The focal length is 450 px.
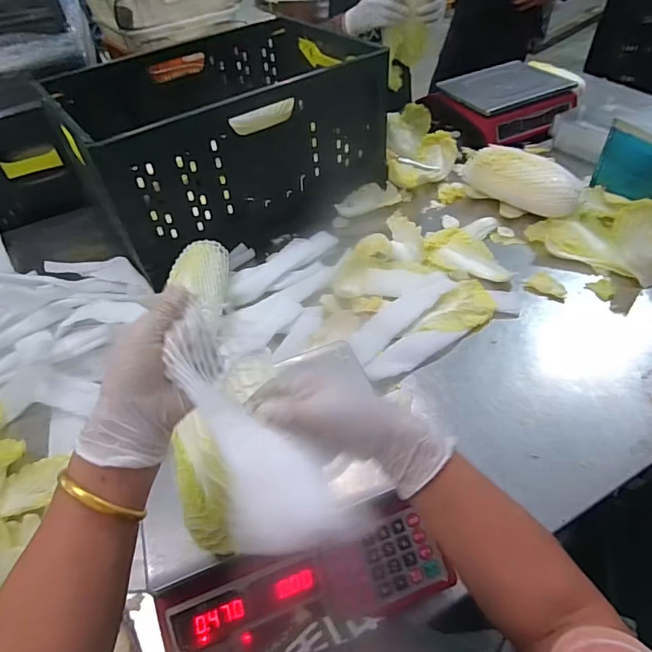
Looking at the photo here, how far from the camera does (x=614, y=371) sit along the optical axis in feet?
2.205

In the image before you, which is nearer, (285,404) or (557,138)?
(285,404)

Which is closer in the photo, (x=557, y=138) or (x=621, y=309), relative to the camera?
(x=621, y=309)

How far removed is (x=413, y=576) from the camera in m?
0.460

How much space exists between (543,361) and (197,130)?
67.7 cm

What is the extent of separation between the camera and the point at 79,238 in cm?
105.6

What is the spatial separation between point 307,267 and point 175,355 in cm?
58.8

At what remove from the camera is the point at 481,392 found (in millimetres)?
670

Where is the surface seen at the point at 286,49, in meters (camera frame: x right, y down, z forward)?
(-0.099, -0.698, 1.139)

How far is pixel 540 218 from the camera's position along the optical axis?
96.3cm

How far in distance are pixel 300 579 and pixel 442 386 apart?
0.344 m

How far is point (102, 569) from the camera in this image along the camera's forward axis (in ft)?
0.977

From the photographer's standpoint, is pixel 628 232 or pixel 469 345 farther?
pixel 628 232

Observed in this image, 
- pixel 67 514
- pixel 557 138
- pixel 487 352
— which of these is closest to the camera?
pixel 67 514

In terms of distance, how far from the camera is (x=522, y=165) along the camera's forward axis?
94.7 cm

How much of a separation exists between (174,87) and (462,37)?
154.7 cm

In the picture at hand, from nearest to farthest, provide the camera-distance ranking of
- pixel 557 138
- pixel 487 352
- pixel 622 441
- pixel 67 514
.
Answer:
1. pixel 67 514
2. pixel 622 441
3. pixel 487 352
4. pixel 557 138

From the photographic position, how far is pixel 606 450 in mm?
592

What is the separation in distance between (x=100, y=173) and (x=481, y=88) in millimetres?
974

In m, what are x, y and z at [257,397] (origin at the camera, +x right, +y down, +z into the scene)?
(-0.054, 0.056, 0.355)

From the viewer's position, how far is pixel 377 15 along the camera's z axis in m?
1.020

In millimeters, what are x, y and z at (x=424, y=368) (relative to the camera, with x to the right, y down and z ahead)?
(157, 68, 719)

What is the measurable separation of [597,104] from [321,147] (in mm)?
808
